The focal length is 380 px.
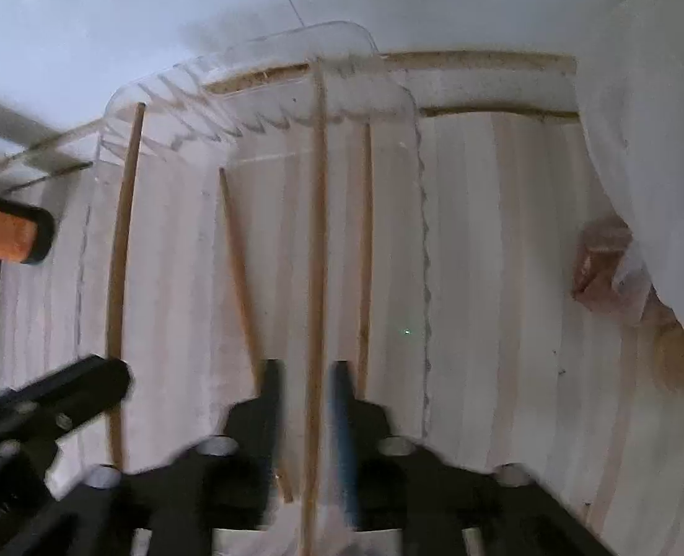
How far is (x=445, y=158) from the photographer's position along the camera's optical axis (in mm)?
219

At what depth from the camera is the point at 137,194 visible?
273mm

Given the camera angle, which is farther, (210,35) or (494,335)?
(494,335)

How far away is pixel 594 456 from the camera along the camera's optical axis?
0.181m

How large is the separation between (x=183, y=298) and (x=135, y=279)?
5.1 cm

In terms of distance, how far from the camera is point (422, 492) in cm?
6.5

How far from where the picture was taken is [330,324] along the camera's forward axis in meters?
0.223

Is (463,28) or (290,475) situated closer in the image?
(463,28)

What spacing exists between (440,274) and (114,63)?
23.7 centimetres

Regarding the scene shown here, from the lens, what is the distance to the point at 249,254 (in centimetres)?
24.1

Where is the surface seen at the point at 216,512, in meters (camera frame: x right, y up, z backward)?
(-0.024, -0.046, -0.062)

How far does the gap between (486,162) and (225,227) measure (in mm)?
174

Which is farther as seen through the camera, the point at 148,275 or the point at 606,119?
the point at 148,275

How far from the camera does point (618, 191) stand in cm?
13.1

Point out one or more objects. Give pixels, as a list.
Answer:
- white plastic bag (668, 152)
- clear plastic tray (284, 40)

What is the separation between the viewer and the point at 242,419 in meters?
0.089

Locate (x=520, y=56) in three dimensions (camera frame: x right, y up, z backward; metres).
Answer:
(0.102, 0.121, -0.169)

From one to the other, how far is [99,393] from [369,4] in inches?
7.78
